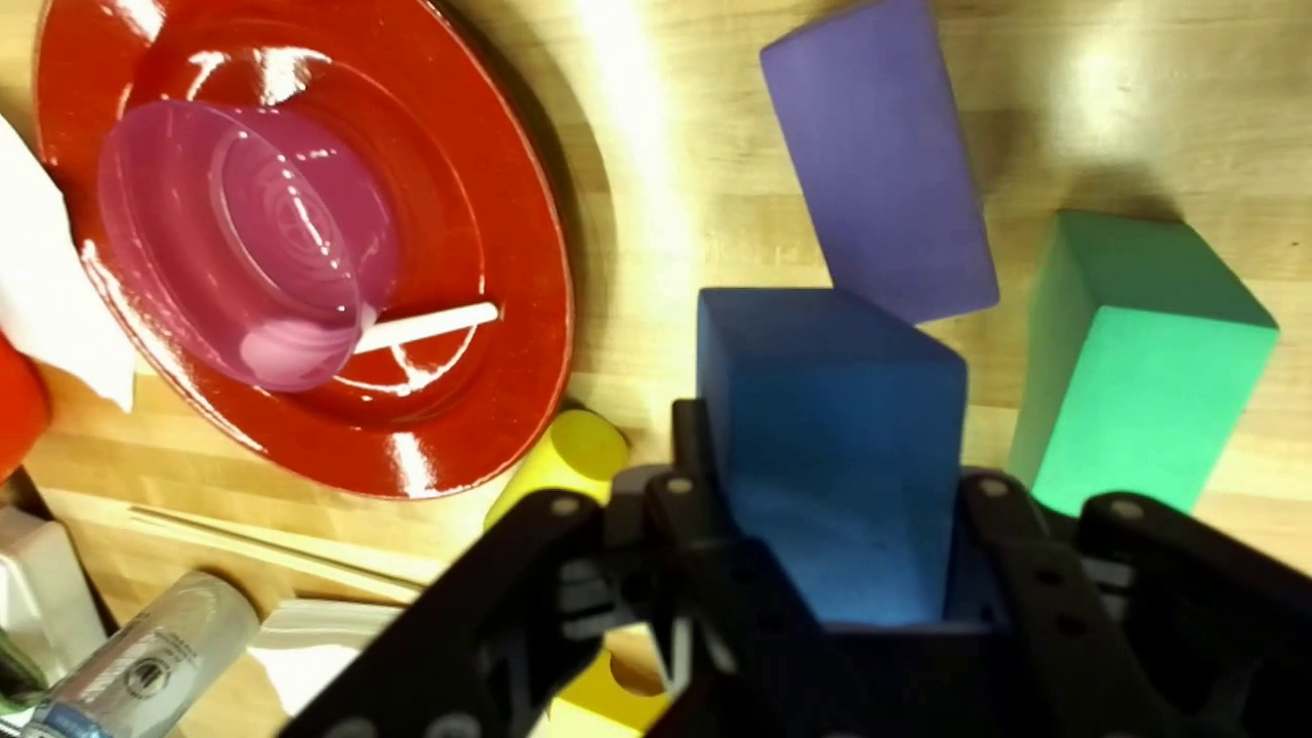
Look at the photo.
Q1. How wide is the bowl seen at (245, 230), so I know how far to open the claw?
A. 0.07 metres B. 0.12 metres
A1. B

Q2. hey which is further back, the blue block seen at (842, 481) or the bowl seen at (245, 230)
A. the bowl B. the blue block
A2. A

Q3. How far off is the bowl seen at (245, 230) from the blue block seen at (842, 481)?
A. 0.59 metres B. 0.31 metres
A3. B

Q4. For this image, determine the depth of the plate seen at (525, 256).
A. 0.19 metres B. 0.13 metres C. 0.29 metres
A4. C

